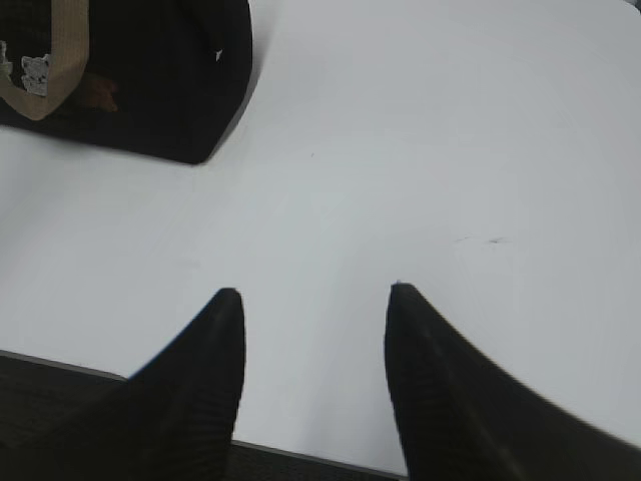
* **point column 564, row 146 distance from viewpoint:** 0.442 m
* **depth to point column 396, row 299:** 0.111 m
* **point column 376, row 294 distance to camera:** 0.357 m
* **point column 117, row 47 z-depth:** 0.353 m
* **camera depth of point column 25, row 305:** 0.347 m
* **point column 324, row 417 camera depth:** 0.308 m
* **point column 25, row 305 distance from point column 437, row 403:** 0.349 m
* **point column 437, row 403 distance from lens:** 0.084 m
